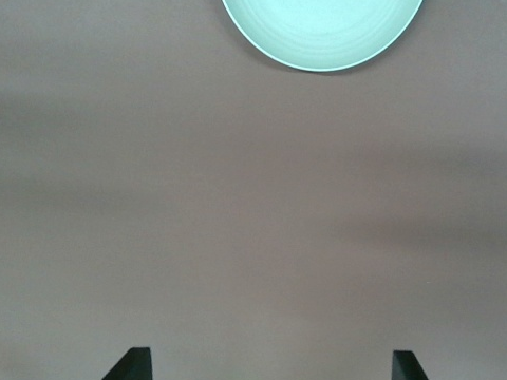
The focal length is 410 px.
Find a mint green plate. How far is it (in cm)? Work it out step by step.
Position in the image: (319, 13)
Opposite edges: (229, 13), (415, 13)
Apparent size = 415 - 229 = 186 px
Physical size ~ 19.9 cm
Depth = focal length * physical size / apparent size = 410 * 19.9 / 186 = 43.9 cm
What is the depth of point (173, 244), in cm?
55.5
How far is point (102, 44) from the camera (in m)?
0.462
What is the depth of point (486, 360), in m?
0.624
